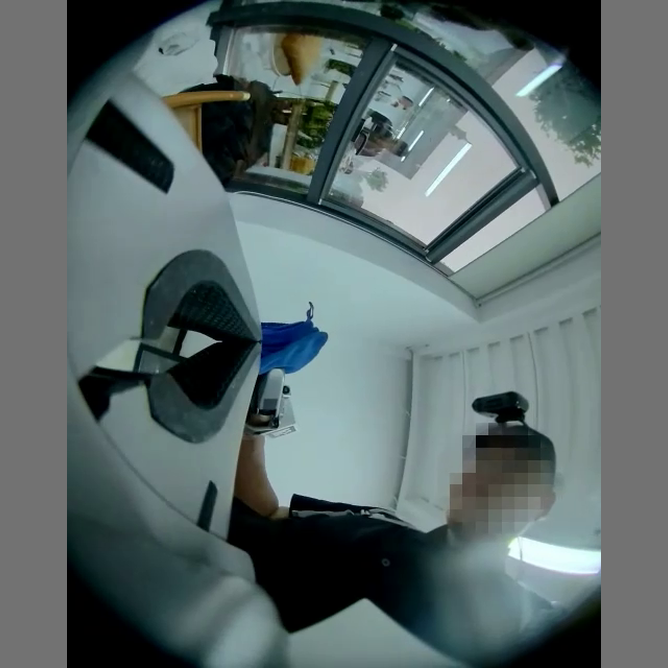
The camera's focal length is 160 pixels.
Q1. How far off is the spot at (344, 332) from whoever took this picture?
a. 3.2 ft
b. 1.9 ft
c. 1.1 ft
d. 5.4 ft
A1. d. 5.4 ft

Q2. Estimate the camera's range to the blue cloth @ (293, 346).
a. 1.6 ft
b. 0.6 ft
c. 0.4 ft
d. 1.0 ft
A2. b. 0.6 ft

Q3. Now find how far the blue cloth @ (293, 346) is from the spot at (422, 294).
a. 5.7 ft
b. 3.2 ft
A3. b. 3.2 ft

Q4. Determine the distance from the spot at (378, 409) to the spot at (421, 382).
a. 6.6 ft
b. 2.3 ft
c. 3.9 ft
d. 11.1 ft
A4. b. 2.3 ft

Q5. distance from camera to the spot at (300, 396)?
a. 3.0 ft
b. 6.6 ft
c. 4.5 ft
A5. c. 4.5 ft

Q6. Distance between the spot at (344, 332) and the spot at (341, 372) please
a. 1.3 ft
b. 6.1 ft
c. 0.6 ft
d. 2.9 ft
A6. a. 1.3 ft

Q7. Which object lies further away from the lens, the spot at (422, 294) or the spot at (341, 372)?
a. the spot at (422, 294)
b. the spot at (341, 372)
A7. b. the spot at (341, 372)

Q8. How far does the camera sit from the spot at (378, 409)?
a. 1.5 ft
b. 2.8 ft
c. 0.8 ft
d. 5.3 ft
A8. d. 5.3 ft

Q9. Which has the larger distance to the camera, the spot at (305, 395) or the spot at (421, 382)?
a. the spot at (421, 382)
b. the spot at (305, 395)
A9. a. the spot at (421, 382)

